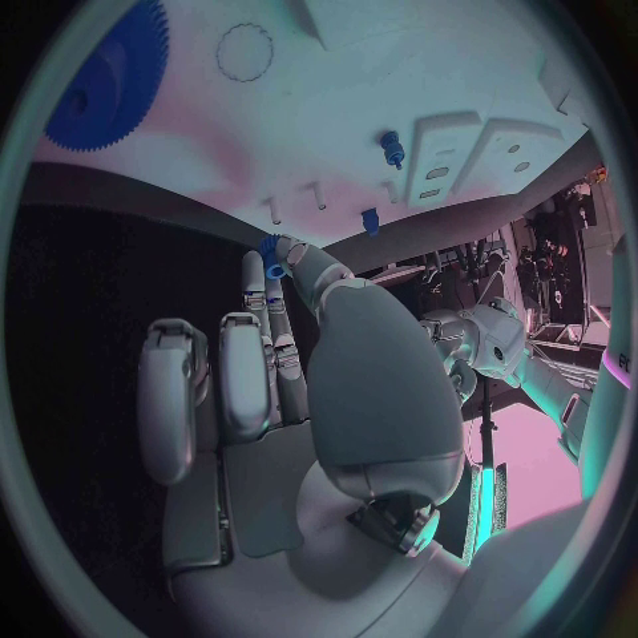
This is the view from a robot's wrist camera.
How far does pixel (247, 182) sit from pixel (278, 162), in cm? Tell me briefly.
2.7cm or so.

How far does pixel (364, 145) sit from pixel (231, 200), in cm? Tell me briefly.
10.8cm or so.

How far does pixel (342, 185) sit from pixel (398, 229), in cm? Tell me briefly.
19.1cm or so.

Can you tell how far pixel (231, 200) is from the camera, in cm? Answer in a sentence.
The depth is 12.5cm.

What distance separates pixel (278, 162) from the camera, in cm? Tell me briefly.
Looks like 10.4cm.

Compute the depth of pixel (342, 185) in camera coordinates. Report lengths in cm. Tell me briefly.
About 14.5cm from the camera.

